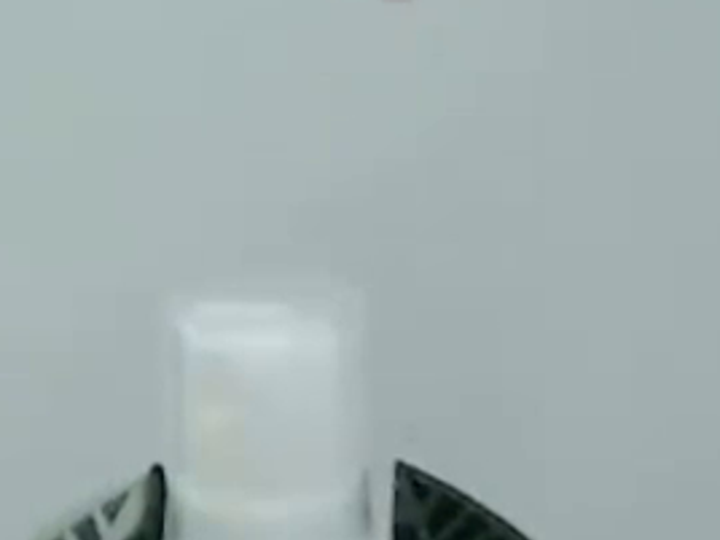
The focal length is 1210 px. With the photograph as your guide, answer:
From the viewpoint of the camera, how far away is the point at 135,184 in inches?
21.04

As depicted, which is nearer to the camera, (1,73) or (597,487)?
(1,73)

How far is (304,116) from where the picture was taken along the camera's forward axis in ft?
1.797

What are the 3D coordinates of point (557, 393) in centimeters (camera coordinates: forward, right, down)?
(65.8, 10.7, 6.7)

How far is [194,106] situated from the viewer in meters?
0.528

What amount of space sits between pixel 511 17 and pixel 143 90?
17.3cm

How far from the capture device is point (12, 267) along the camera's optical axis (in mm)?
532

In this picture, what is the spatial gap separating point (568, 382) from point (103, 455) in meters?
0.250

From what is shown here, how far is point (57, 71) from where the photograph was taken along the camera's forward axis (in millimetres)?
503

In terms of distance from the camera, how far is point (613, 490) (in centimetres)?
69.5

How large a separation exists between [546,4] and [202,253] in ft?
0.644

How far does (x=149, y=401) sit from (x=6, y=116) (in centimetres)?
15.5

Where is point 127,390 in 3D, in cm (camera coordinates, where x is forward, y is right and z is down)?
(57.6, -11.1, 5.8)

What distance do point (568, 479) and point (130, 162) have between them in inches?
12.38

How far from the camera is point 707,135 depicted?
62.0cm

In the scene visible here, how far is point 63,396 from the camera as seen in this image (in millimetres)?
566

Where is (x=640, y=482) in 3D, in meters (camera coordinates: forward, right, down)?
(0.699, 0.161, 0.122)

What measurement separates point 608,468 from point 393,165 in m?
0.236

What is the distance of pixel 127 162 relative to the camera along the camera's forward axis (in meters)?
0.529
